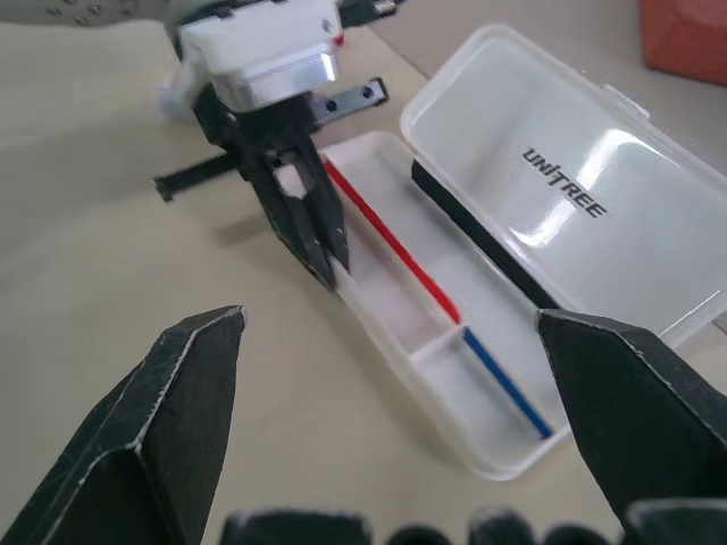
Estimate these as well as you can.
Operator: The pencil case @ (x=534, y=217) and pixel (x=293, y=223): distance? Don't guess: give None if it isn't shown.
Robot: approx. 119mm
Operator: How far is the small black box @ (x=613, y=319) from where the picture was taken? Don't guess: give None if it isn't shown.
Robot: None
